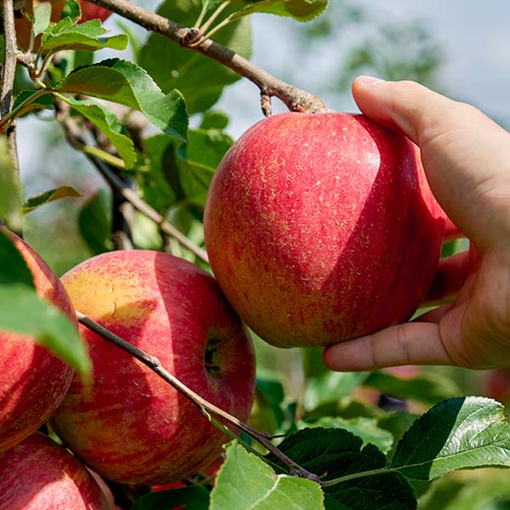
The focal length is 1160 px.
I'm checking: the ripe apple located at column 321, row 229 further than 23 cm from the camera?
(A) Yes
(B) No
(A)
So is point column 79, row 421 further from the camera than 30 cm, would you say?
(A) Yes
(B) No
(A)
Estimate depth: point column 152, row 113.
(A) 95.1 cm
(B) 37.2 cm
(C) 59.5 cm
(B)
